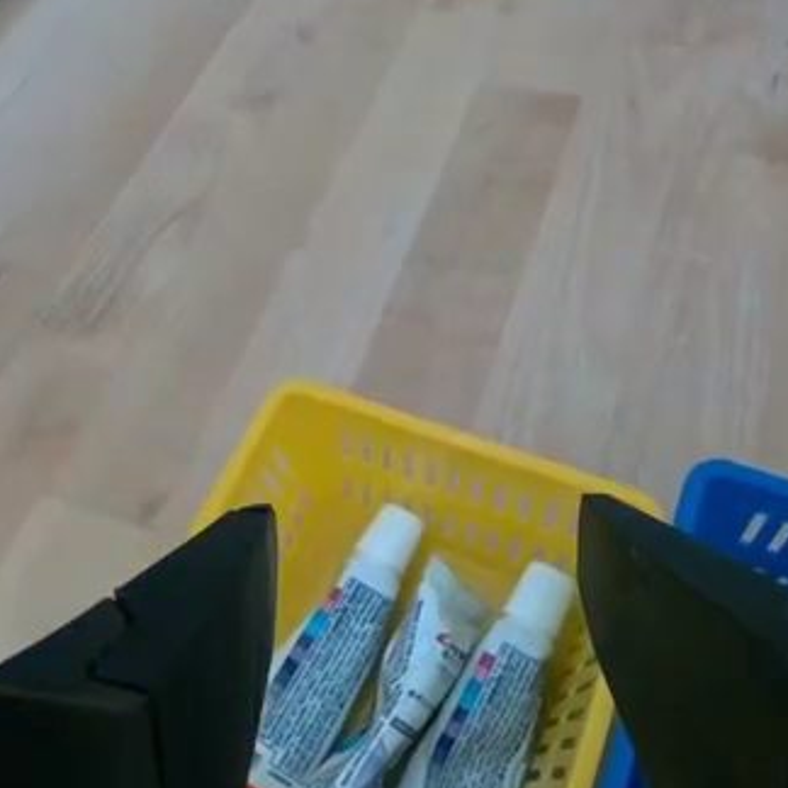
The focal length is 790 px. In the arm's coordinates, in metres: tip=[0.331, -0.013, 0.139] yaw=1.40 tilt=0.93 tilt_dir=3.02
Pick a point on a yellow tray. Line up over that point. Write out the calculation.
Yellow tray: pixel (322, 436)
Spot straight below the gripper: (423, 705)
Offset right in the picture ≈ -0.027 m
Offset up in the picture ≈ 0.076 m
Picture right, in the arm's axes = (cos(yaw), sin(yaw)) = (cos(1.40), sin(1.40)) = (0.170, 0.985)
Picture up, in the arm's axes = (-sin(yaw), cos(yaw)) = (-0.985, 0.170)
Move = offset right × picture right + offset up × picture up = -0.027 × (0.170, 0.985) + 0.076 × (-0.985, 0.170) = (-0.079, -0.014) m
Target = tip + move = (0.331, -0.013) + (-0.079, -0.014) = (0.252, -0.027) m
Distance to move = √((-0.079)² + (-0.014)²) = 0.080 m
Lined up before moving (within 0.02 m)? 0.080 ≥ 0.02, so no
